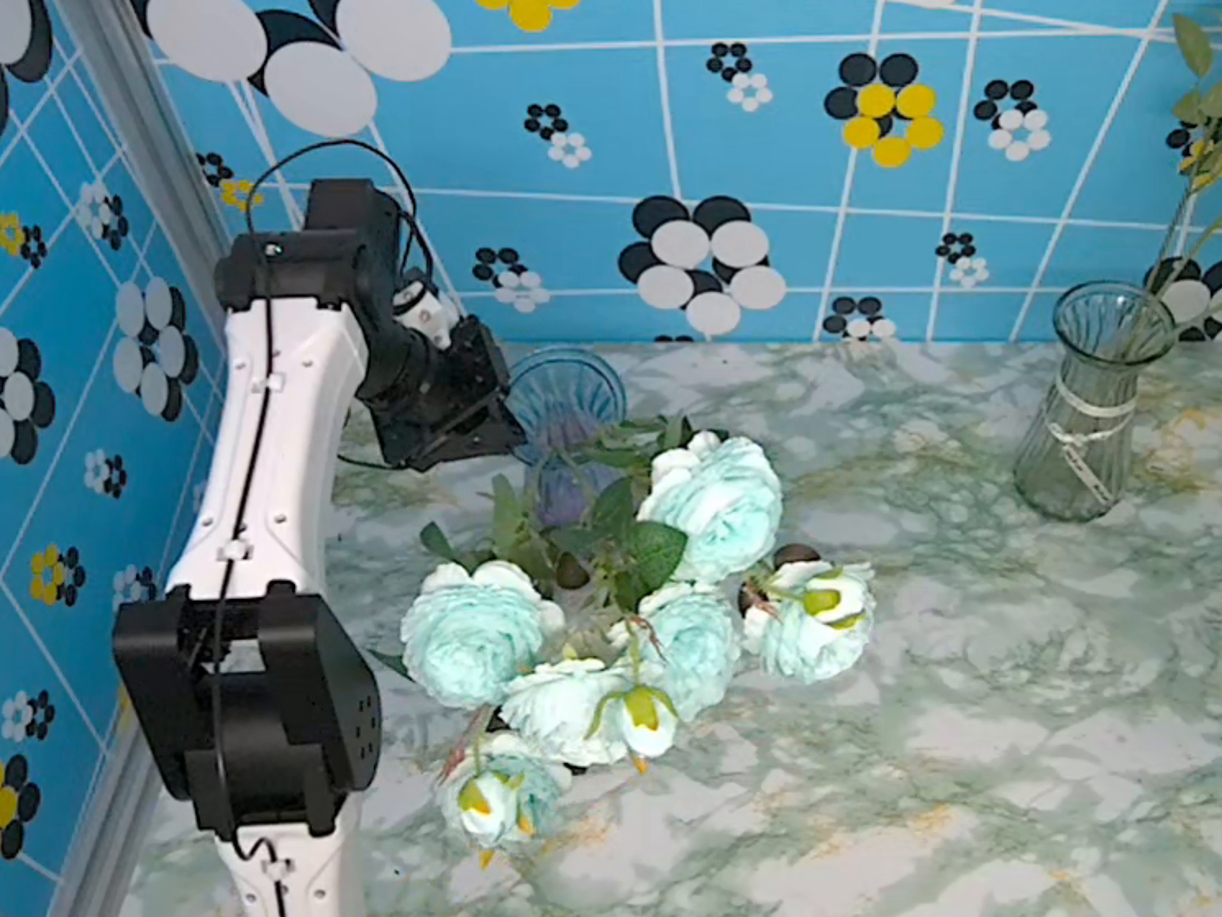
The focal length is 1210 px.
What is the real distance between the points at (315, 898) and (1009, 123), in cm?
81.9
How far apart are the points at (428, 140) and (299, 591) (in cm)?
63.1
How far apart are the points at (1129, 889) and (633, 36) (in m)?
0.777
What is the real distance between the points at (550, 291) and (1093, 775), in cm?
68.3
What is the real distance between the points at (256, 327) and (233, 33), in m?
0.480
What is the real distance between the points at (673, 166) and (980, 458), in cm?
39.8
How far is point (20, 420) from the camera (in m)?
0.885
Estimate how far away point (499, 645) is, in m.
0.595
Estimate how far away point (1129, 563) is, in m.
1.082
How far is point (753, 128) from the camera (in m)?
1.067
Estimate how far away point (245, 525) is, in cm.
57.0
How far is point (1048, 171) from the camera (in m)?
1.101
